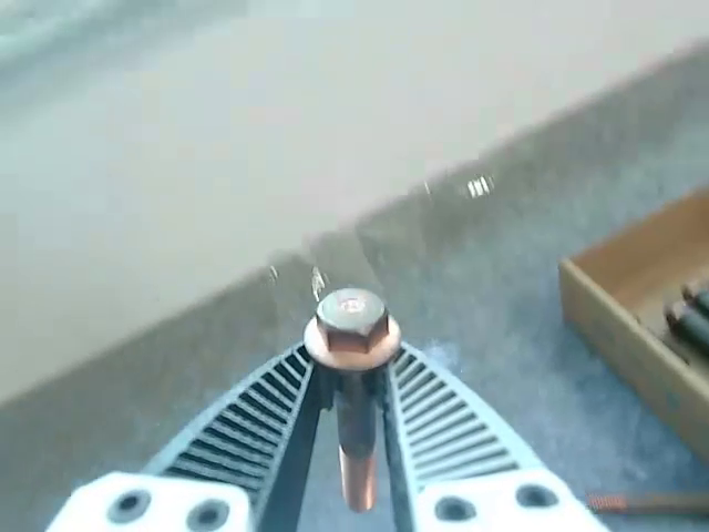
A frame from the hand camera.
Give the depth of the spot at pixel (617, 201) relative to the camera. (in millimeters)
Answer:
Roughly 398 millimeters.
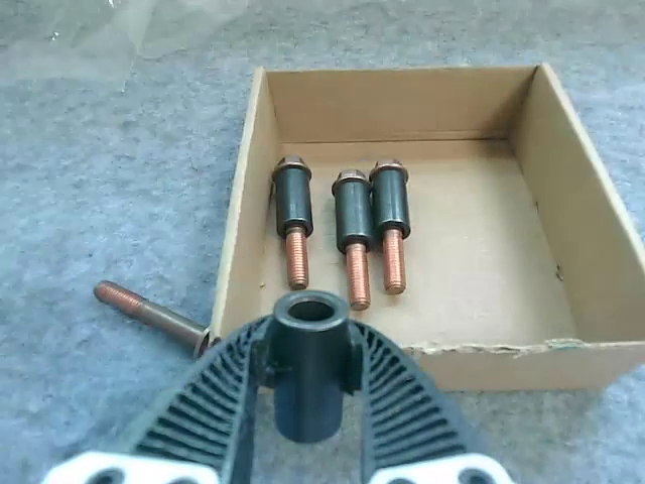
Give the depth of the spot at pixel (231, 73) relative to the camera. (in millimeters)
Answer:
Roughly 320 millimeters.
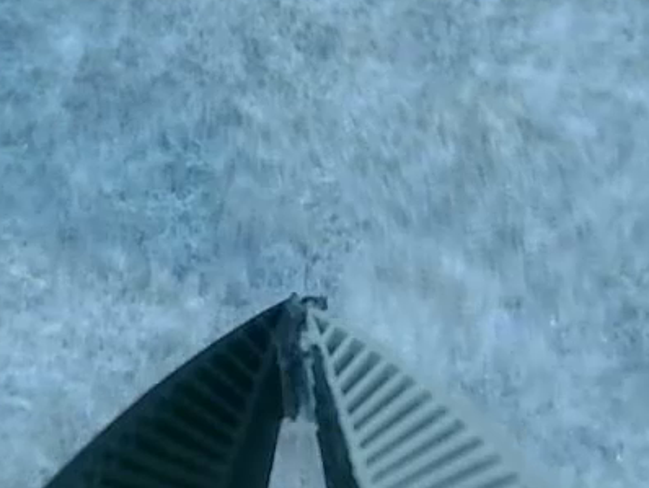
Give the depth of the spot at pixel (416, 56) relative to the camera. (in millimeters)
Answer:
Roughly 117 millimeters.
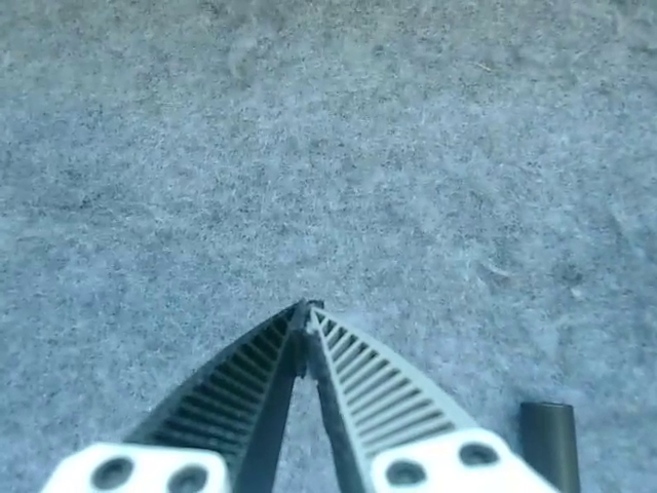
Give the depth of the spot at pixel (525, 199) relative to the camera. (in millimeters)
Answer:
Roughly 200 millimeters.
